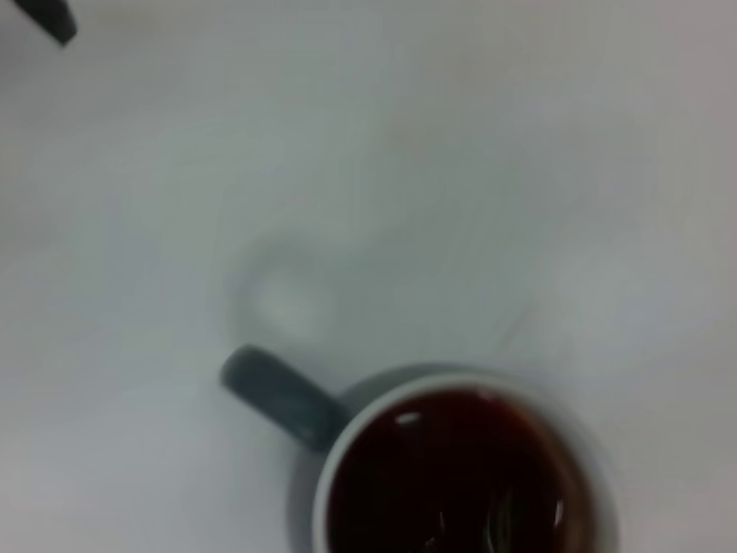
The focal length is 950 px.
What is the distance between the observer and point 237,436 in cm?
32.3

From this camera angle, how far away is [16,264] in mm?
327

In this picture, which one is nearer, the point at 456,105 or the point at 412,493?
the point at 412,493

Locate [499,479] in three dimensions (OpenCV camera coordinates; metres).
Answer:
(0.041, 0.064, 0.302)

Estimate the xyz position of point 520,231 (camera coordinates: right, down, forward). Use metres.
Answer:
(0.054, -0.016, 0.345)

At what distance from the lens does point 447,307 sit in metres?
0.338

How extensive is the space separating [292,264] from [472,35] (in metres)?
0.109

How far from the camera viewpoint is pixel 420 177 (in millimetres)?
345

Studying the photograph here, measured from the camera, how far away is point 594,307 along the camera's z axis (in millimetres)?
342

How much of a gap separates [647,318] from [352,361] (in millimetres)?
106

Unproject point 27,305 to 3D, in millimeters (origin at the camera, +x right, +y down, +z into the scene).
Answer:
(-117, 10, 325)

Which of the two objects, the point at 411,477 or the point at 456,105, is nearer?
the point at 411,477

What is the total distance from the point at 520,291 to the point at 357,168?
73mm

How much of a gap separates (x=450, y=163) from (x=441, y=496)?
0.119 meters

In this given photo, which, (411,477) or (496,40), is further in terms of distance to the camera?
(496,40)

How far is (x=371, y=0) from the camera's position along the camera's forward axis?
1.169 feet

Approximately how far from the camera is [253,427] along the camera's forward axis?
1.062 ft

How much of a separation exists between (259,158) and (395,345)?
0.083m

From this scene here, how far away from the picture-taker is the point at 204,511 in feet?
1.042

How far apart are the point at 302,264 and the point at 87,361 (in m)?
0.080

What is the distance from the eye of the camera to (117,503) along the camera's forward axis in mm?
315
